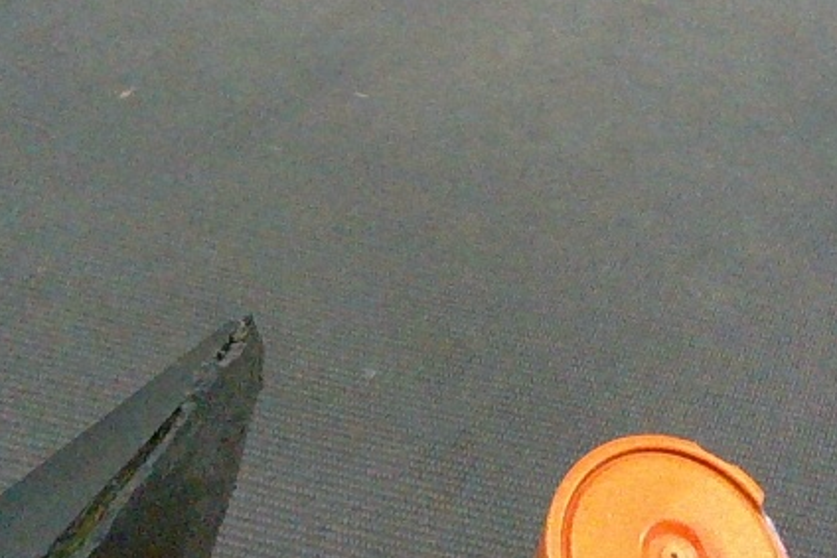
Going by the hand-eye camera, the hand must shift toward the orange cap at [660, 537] down.
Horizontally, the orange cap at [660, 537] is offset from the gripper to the right.
